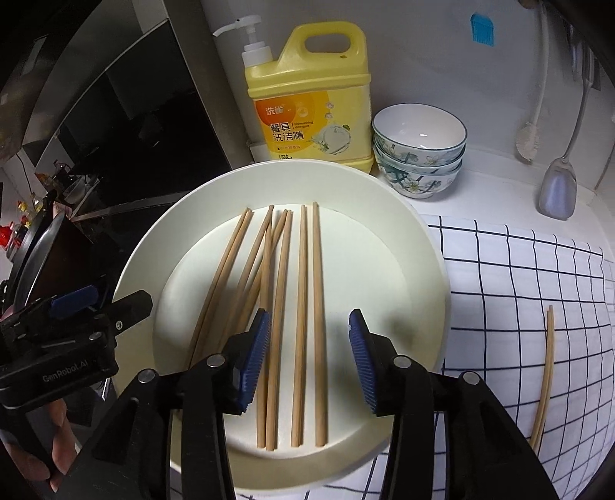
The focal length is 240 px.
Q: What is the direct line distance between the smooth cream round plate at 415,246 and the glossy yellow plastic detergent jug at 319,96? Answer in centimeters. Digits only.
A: 18.1
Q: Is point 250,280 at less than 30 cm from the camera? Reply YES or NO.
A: YES
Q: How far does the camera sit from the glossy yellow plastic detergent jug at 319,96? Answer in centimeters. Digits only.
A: 20.6
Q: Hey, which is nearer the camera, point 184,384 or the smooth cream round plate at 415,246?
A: point 184,384
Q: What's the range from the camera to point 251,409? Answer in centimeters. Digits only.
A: 16.0
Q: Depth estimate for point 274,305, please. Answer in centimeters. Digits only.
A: 20.7
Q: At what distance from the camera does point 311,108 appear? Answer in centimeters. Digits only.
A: 21.9
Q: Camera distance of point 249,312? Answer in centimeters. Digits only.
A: 20.6
